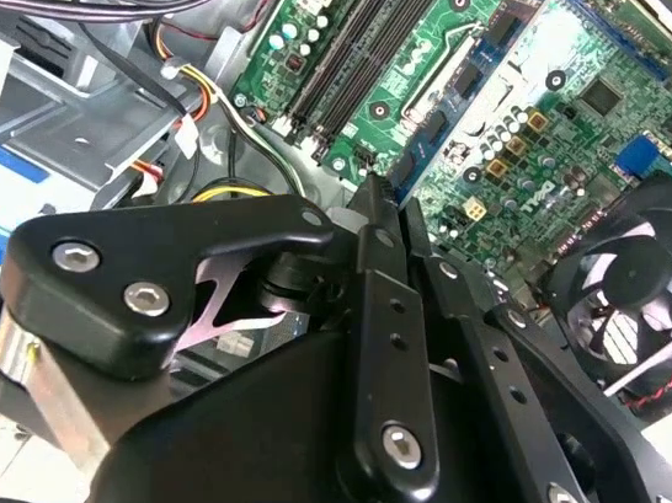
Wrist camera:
1. Give me the range from the camera to pixel (65, 283).
70 mm.
2. Which one is more distant from the lens: pixel (99, 428) or the motherboard at (512, 97)?
The motherboard at (512, 97).
3. How much further from the lens than pixel (462, 358) is pixel (208, 123)?
220 mm.
